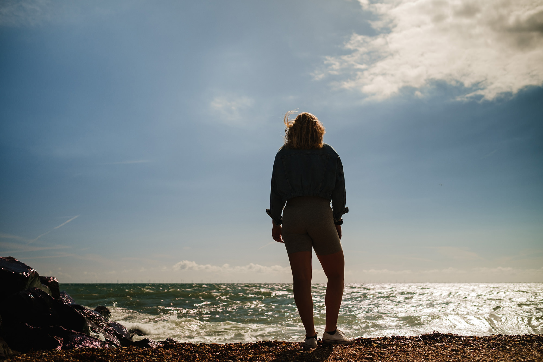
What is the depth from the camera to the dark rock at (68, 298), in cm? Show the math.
Edges: (60, 292), (74, 304)
True span across the line of sight ≈ 33.8 cm
Span in pixels = √((74 - 60)² + (304 - 292)²) = 18 px
Focal length ≈ 300 px
Depth = focal length · true span / span in pixels = 300 · 33.8 / 18 = 563.3 cm
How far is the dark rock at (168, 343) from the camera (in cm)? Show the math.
Edges: (161, 344), (177, 341)
True span across the line of sight ≈ 21.4 cm
Span in pixels = √((177 - 161)² + (344 - 341)²) = 16 px
Depth = focal length · true span / span in pixels = 300 · 21.4 / 16 = 401.2 cm
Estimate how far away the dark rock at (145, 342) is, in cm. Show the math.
Edges: (131, 344), (159, 345)
True span across the line of sight ≈ 33.6 cm
Span in pixels = √((159 - 131)² + (345 - 344)²) = 28 px
Depth = focal length · true span / span in pixels = 300 · 33.6 / 28 = 360.0 cm
